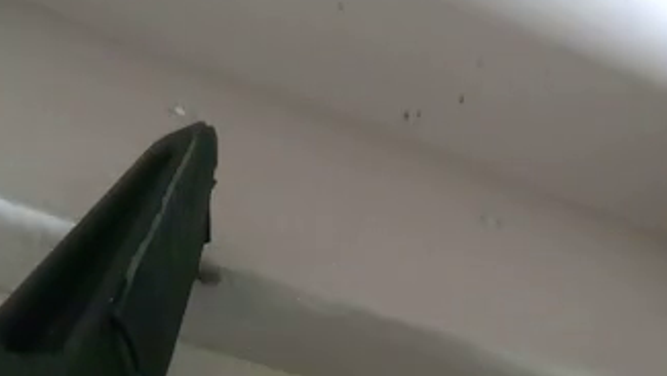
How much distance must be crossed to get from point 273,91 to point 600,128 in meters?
0.13

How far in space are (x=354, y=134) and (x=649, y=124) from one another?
12.2 cm

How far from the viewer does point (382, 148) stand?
9.74 inches

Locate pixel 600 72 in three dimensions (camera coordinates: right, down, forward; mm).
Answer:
(106, -46, 255)

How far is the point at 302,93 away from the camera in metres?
0.26

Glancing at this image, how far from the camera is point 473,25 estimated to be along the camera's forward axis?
0.25 meters

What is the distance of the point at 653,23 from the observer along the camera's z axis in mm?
247

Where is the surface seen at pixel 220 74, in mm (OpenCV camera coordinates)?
(-41, -42, 259)

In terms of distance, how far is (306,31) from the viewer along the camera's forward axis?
0.826ft

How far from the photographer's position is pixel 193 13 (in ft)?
0.82

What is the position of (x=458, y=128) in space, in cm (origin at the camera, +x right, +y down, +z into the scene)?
(5.0, -2.4, 26.5)

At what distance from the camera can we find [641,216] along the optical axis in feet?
0.90

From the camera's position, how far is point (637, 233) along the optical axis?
26.1 centimetres

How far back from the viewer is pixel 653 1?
244mm
